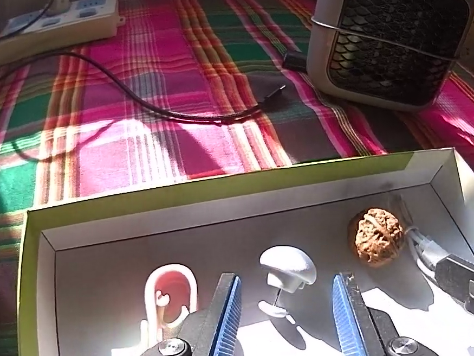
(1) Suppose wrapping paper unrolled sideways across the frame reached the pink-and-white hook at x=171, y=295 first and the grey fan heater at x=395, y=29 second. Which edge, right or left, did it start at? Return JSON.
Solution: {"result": "left"}
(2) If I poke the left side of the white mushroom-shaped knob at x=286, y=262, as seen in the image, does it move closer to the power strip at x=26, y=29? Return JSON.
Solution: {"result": "no"}
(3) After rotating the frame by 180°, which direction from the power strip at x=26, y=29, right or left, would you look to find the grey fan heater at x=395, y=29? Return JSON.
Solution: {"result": "left"}
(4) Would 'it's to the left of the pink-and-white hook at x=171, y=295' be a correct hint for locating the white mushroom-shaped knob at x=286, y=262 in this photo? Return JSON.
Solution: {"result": "no"}
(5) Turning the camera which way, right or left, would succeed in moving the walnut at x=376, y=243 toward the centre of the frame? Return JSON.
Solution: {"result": "right"}
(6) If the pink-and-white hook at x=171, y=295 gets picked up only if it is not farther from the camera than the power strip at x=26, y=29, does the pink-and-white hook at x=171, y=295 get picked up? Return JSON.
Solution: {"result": "yes"}
